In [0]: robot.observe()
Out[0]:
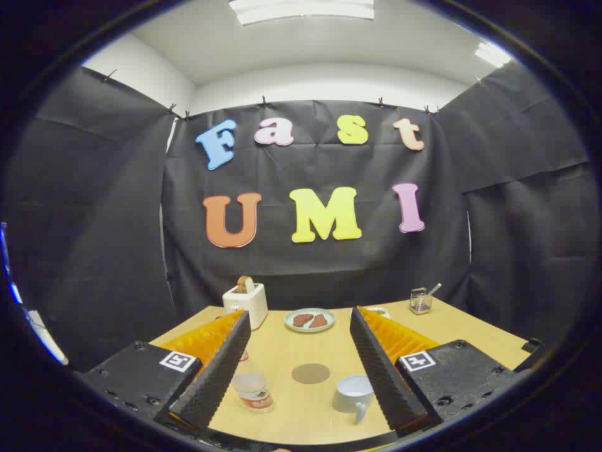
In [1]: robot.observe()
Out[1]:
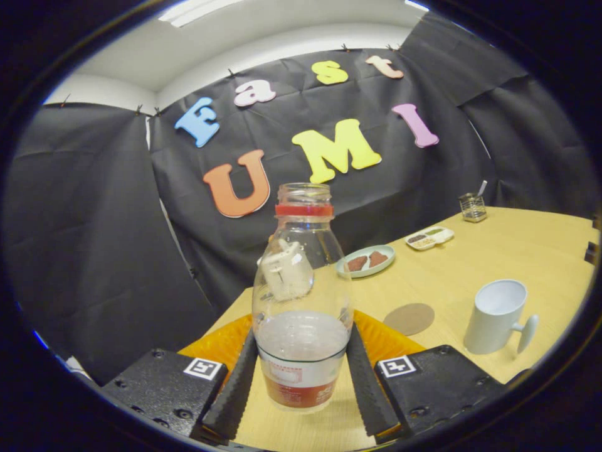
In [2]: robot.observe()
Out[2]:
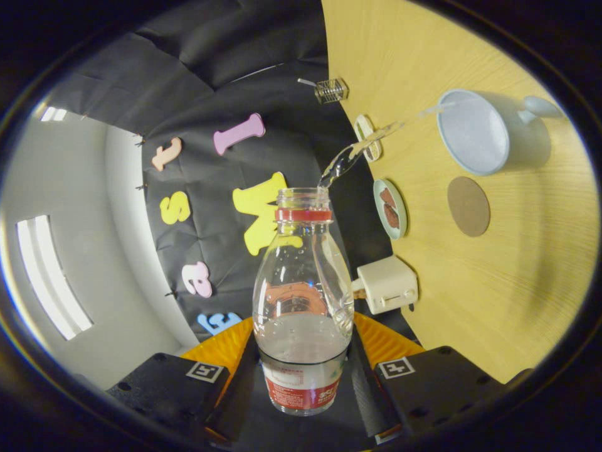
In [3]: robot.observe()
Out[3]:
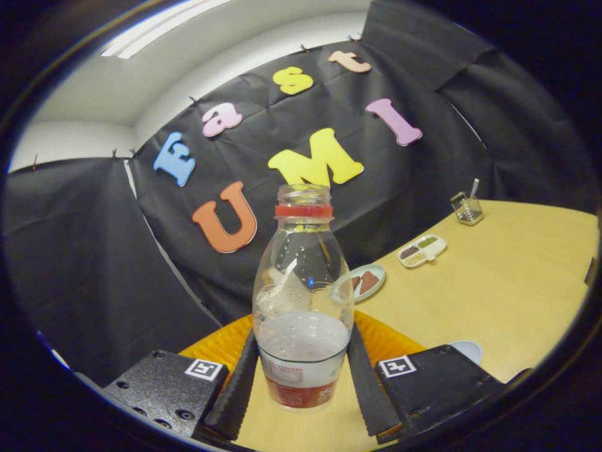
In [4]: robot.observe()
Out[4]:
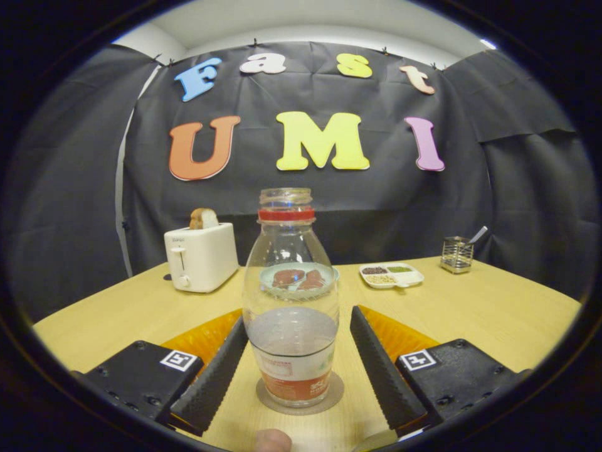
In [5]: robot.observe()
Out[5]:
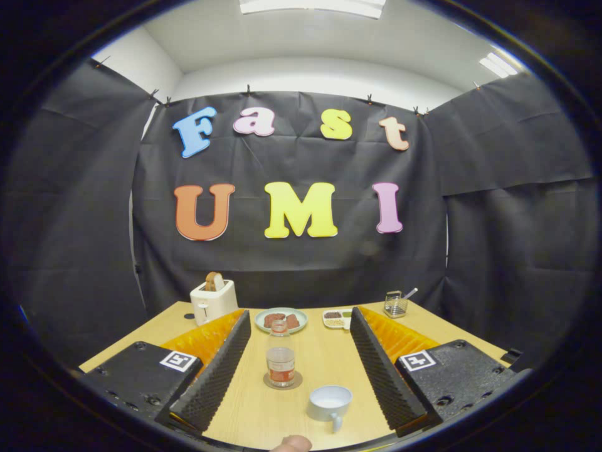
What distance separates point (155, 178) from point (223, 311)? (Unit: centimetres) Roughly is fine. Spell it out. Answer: eighty-seven centimetres
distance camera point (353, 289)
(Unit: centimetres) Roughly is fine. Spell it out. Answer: ninety-eight centimetres
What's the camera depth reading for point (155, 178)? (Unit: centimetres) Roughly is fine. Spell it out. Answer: eighty-eight centimetres
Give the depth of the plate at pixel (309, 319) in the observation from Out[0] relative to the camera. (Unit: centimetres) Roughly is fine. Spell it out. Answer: seventy centimetres
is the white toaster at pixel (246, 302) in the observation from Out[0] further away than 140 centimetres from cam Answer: no
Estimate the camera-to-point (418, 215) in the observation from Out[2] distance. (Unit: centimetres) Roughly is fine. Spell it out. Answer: forty-four centimetres
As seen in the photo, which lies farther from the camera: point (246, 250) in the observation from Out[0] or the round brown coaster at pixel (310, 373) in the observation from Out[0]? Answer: point (246, 250) in the observation from Out[0]
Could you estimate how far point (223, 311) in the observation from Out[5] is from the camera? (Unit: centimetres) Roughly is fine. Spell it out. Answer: sixty-three centimetres
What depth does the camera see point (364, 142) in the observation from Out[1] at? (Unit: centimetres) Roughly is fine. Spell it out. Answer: eighty-five centimetres
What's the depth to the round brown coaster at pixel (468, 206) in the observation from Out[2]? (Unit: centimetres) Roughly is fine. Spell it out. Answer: twenty-three centimetres
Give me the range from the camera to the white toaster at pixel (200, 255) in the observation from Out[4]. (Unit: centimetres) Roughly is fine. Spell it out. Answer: forty-one centimetres
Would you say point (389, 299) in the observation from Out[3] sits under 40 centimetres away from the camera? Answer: no
